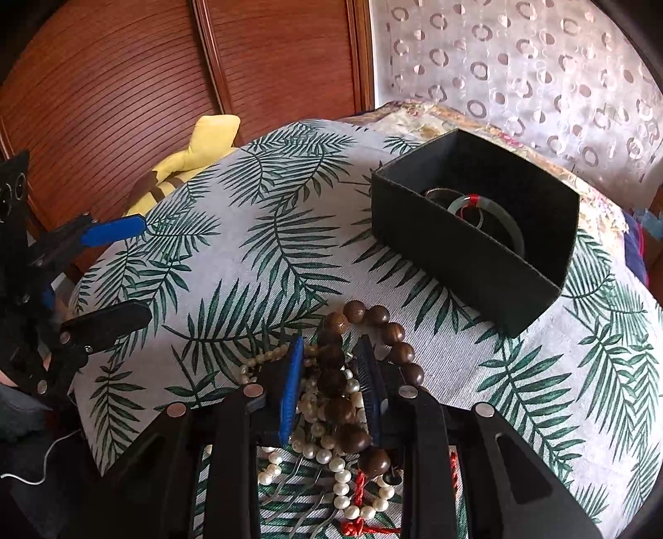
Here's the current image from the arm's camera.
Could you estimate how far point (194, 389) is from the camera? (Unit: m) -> Estimated at 0.136 meters.
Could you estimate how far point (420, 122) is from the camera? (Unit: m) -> Estimated at 0.928 meters.
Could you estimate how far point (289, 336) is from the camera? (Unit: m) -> Estimated at 0.152 meters.
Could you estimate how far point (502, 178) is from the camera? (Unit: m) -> Estimated at 0.175 meters.
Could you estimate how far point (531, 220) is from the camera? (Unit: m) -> Estimated at 0.170 meters.
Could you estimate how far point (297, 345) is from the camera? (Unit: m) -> Estimated at 0.109 meters.
